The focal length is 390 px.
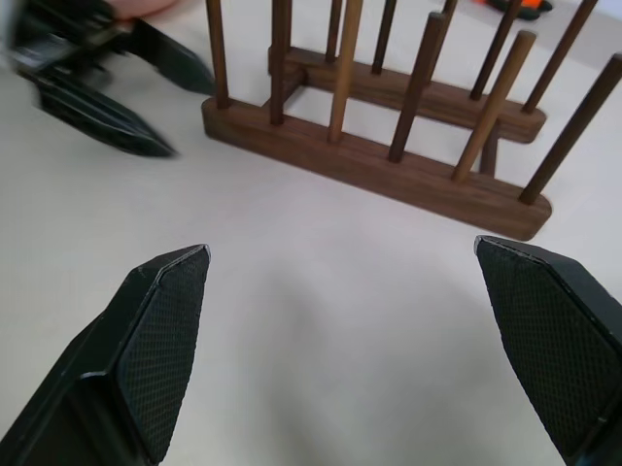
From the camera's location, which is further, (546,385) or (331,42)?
(331,42)

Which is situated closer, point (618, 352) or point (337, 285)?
point (618, 352)

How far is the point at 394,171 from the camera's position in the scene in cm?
22.1

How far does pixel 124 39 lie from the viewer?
262 mm

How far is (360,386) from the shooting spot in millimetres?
155

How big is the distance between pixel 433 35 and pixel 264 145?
0.375 feet

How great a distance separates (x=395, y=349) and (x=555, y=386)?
0.10m

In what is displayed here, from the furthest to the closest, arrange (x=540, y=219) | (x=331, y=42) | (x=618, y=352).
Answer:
(x=331, y=42), (x=540, y=219), (x=618, y=352)

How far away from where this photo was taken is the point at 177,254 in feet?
0.29

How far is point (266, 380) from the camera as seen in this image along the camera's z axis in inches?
6.10

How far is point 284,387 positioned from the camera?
6.04 inches

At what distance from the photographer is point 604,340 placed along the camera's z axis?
59 mm

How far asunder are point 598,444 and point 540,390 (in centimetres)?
1.3

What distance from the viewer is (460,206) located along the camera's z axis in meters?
0.22

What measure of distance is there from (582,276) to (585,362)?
17 millimetres

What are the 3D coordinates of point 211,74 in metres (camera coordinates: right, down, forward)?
(-0.071, -0.119, 0.287)

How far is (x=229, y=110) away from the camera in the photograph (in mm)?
243

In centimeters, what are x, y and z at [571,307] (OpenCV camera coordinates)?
(4.6, 1.3, 6.6)

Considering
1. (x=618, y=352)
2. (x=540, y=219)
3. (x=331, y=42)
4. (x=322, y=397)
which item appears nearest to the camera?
(x=618, y=352)

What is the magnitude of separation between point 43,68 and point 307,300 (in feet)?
0.60

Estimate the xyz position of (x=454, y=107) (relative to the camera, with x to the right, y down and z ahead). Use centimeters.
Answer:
(11.1, -9.4, 28.5)

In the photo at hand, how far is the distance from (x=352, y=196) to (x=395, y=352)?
100 millimetres

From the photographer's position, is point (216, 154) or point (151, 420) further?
point (216, 154)
